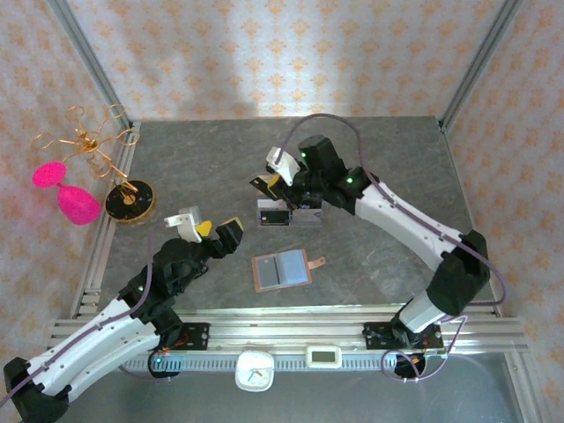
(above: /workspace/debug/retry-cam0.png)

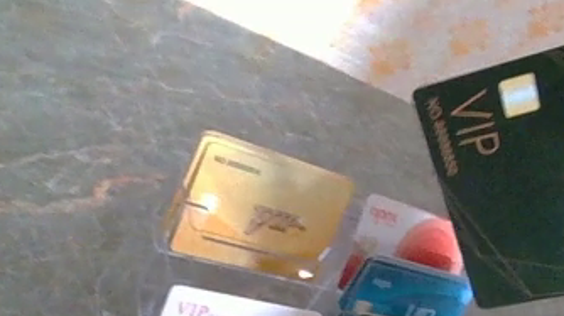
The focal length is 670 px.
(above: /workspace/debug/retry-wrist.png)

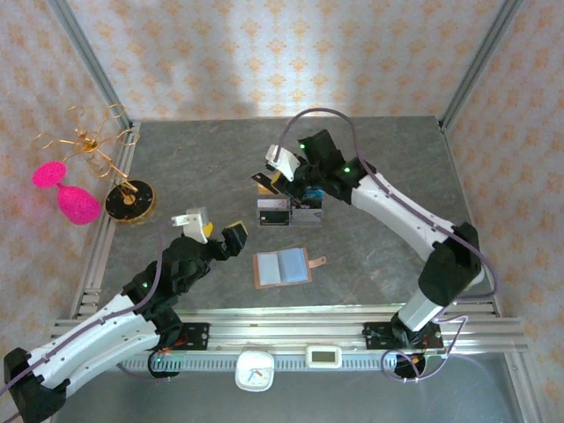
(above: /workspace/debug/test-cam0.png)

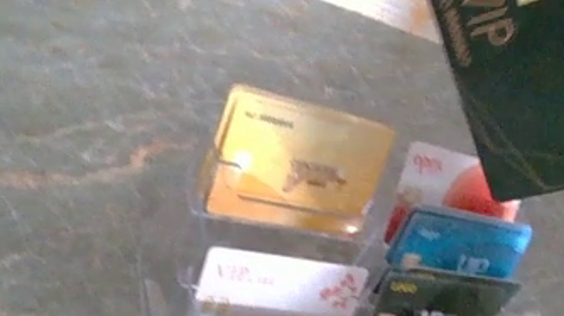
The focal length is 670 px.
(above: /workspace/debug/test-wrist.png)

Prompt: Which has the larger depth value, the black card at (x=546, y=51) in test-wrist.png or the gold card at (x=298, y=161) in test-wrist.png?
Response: The gold card

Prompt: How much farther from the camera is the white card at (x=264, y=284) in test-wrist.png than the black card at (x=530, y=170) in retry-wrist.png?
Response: 12.1cm

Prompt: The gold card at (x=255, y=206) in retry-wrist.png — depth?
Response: About 32.2cm

